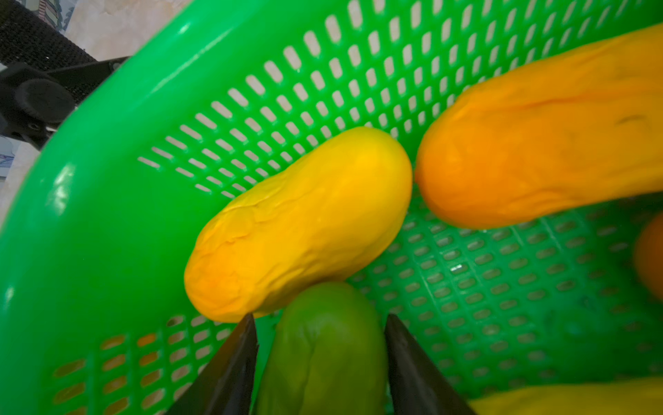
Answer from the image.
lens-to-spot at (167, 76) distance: 7.0 cm
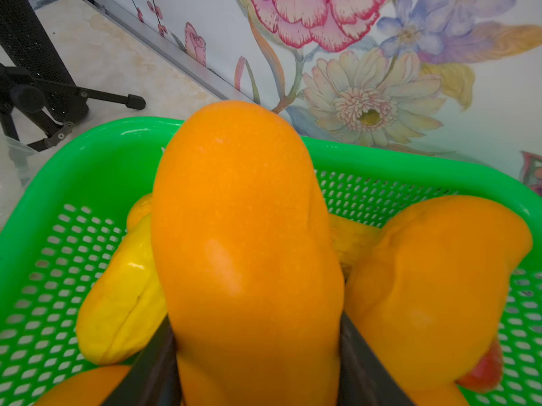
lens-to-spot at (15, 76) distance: 18.4 cm
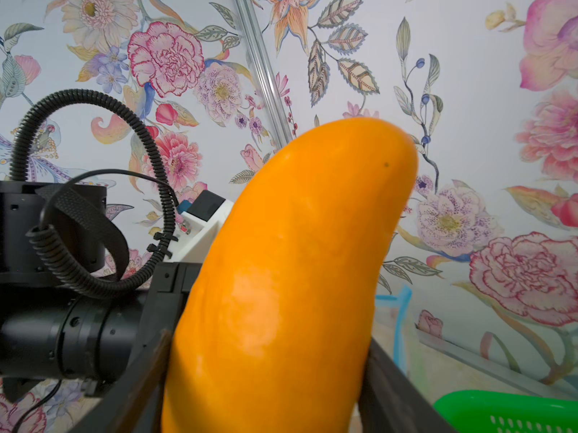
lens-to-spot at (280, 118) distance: 64.4 cm
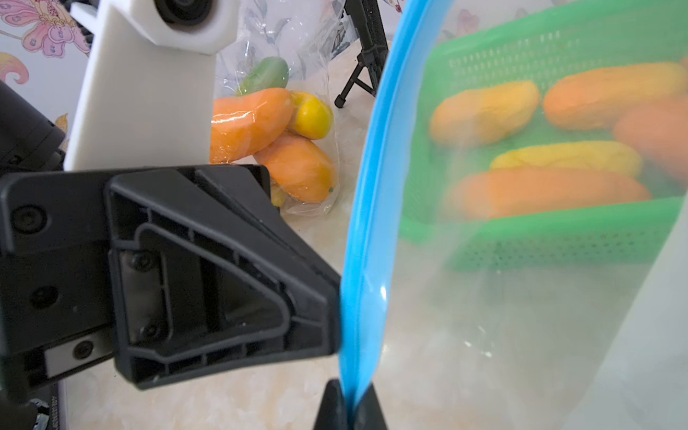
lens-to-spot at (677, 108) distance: 27.1 cm
